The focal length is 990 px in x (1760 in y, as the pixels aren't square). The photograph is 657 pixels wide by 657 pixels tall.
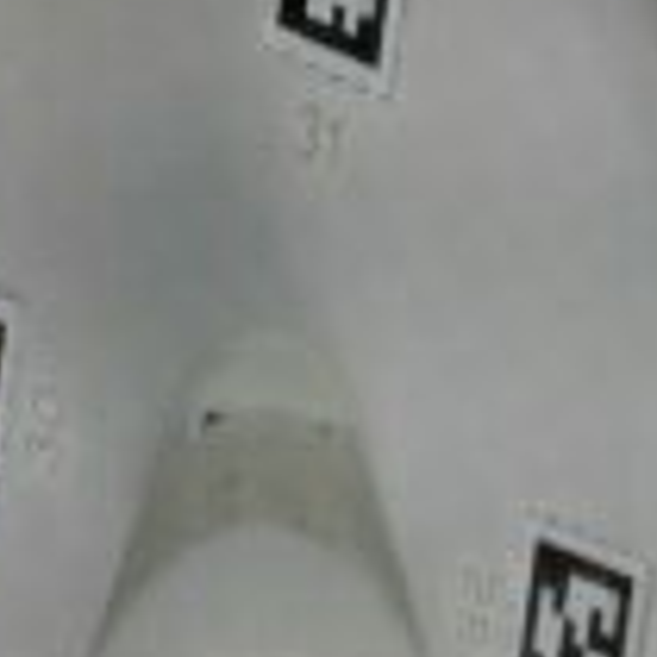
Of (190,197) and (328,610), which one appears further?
(190,197)

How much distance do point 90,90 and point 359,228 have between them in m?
0.05

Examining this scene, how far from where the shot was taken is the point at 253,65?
0.19m

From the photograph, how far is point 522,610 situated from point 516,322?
3.2 cm

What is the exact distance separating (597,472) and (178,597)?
0.391 ft

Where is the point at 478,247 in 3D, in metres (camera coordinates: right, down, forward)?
(0.029, -0.009, 0.192)

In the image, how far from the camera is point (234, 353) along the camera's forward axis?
18.6 centimetres

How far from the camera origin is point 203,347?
7.47 inches

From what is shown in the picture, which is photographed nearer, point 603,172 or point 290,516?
point 290,516

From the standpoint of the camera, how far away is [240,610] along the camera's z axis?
9.8 centimetres

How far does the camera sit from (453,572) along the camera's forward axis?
0.643ft

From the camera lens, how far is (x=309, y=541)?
10.1 cm

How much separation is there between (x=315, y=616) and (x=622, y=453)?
114mm

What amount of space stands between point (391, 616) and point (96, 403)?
10.2cm

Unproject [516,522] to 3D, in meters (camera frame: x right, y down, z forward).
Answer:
(0.037, 0.022, 0.196)

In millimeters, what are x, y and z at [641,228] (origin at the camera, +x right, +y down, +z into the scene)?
(61, -11, 193)

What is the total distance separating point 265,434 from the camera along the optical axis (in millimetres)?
130

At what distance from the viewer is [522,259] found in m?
0.19

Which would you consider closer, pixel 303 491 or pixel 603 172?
pixel 303 491

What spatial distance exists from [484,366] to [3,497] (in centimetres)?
9.4

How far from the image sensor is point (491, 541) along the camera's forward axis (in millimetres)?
196
